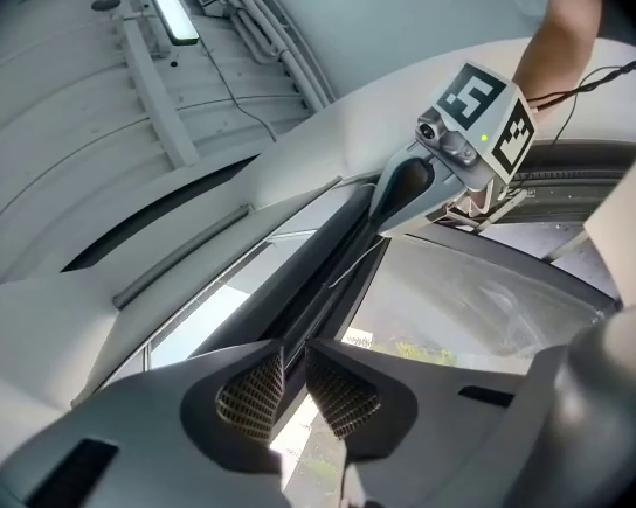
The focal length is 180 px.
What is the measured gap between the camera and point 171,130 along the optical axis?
652 mm

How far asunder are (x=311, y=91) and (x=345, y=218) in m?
1.693

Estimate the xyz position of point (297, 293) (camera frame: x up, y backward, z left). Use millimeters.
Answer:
(-49, -213, 25)

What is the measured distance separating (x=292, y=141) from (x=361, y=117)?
243 millimetres

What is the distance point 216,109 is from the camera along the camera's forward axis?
981 millimetres

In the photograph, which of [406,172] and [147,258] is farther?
[147,258]

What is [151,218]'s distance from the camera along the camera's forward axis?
63.7cm

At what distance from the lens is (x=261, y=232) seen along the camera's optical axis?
0.967 feet

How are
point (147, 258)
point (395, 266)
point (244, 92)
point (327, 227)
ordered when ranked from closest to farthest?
1. point (327, 227)
2. point (395, 266)
3. point (147, 258)
4. point (244, 92)

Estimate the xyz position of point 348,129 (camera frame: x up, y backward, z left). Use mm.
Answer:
(337, -417, -88)

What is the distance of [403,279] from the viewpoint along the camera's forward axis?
332mm

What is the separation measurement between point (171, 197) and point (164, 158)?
1.206 ft

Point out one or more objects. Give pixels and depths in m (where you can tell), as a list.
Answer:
- ceiling light (171,6)
- rail (334,263): 0.253 m

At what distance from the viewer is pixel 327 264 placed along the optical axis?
253 millimetres

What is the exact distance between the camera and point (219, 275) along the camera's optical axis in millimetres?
233

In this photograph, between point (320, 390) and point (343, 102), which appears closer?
point (320, 390)

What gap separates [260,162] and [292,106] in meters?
1.505

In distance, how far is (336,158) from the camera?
494mm
